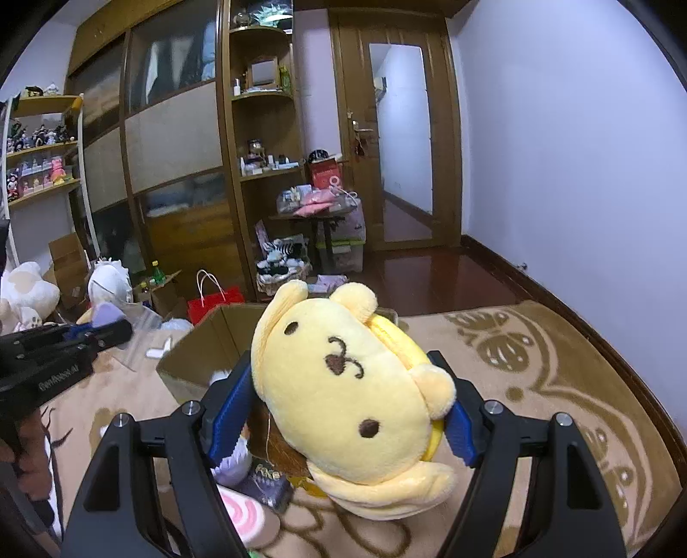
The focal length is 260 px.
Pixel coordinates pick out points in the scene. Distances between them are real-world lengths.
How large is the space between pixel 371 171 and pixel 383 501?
1.937m

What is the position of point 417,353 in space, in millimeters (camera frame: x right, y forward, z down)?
(28, 95, 26)

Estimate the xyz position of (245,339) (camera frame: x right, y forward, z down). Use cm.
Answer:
(-14.3, 36.5, 8.0)

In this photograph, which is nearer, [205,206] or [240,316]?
[240,316]

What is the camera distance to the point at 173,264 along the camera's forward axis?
1.419 meters

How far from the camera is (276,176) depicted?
1.398 m

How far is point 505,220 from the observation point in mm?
1441

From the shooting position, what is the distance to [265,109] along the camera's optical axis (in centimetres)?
123.0

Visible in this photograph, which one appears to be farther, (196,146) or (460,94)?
(460,94)

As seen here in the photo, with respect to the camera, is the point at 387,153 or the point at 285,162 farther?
the point at 387,153

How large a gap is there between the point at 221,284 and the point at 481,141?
198.9cm

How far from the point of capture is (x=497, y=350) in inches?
13.71

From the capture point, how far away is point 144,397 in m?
0.317

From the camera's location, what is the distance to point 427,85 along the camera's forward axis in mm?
1489

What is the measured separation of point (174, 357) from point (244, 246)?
1151 mm

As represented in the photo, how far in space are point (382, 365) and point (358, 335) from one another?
1.4 centimetres

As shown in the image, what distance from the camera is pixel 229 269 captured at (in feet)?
4.730

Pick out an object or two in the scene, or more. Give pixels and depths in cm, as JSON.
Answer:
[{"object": "yellow dog-face plush", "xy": [344, 386], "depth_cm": 8.0}, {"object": "box", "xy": [193, 343], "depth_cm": 29.3}, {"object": "dark packet", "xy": [266, 481], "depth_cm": 19.8}]
